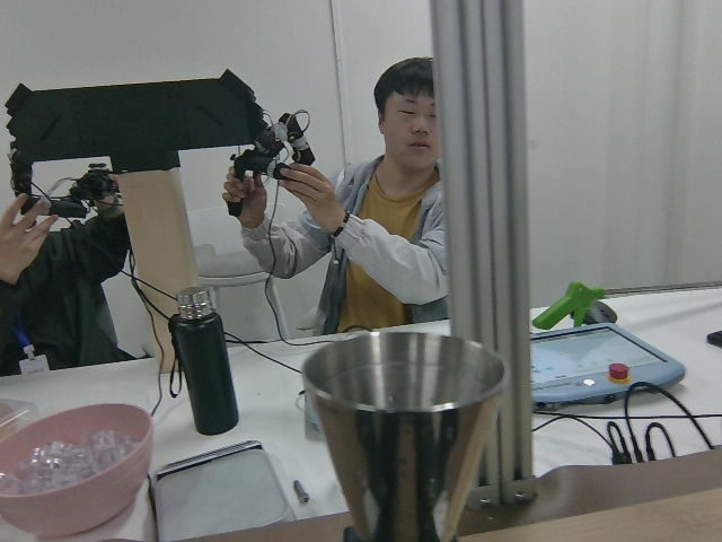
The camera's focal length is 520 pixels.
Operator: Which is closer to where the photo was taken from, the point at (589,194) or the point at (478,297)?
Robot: point at (478,297)
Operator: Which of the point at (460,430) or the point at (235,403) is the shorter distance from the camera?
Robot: point at (460,430)
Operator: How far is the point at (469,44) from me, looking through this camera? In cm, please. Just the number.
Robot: 37.1
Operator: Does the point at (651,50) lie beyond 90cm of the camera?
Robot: yes
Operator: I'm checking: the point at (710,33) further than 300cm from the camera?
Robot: no
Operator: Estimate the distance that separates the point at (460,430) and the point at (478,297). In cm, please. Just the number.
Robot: 30.0
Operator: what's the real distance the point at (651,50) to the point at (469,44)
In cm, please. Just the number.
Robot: 213.3
